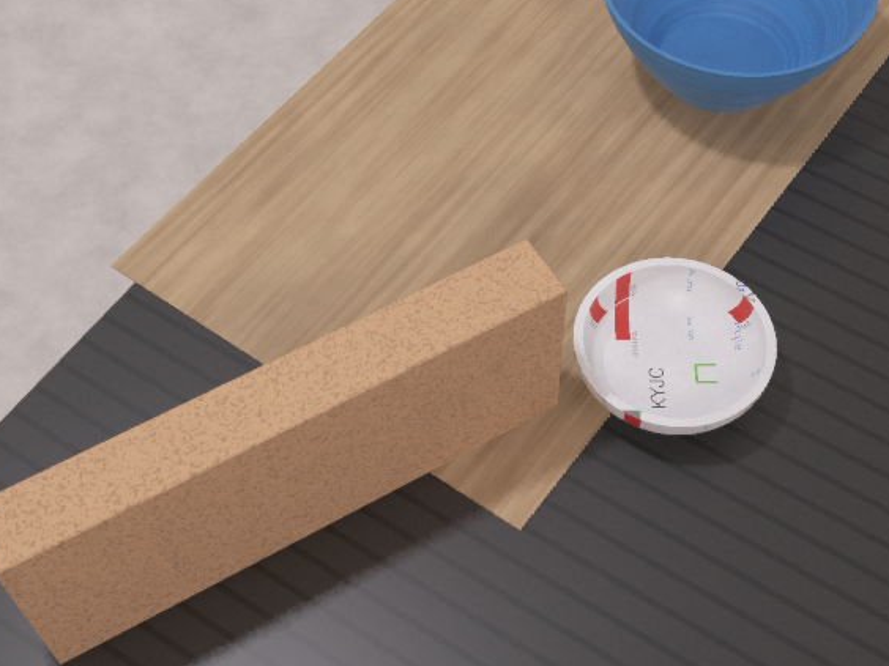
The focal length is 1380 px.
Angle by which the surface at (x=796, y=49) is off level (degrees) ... 54
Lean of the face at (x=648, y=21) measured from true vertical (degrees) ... 35
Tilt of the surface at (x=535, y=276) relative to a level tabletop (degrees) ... 0
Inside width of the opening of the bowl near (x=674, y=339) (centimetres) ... 8.8
